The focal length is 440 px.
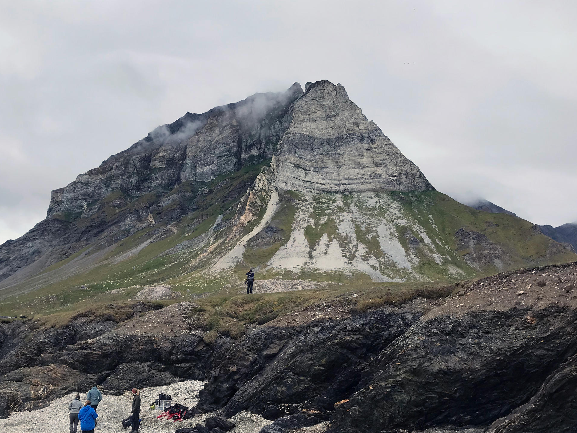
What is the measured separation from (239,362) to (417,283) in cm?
1528

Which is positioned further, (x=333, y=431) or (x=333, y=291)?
(x=333, y=291)

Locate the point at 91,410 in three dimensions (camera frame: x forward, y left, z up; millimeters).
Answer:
(22627, 10782, -10660)

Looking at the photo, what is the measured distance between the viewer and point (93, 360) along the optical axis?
3951cm

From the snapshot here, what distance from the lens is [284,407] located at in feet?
87.9

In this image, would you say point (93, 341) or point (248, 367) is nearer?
point (248, 367)

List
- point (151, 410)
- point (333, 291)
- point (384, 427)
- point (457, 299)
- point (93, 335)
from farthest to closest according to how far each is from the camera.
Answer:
point (93, 335) > point (333, 291) > point (151, 410) > point (457, 299) > point (384, 427)

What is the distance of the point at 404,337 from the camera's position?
25.0 meters

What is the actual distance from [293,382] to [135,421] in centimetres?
1073

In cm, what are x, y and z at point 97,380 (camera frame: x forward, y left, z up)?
(3733, 1710, -1480)

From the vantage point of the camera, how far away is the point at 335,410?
79.1 ft

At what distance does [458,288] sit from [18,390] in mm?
34727

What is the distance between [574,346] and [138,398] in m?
24.5

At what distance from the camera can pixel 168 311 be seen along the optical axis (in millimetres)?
44813

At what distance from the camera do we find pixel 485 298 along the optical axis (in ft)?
81.8

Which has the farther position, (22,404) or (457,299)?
(22,404)

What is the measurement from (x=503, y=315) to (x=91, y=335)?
40402mm

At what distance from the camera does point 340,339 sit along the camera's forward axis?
92.2ft

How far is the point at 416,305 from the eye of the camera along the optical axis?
95.9 feet

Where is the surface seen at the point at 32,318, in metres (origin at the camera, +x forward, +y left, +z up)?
(63.87, 39.31, -15.71)

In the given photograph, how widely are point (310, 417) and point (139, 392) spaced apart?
16.1m

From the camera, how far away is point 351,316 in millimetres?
29678

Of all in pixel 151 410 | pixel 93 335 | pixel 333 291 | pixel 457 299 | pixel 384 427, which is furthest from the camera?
pixel 93 335
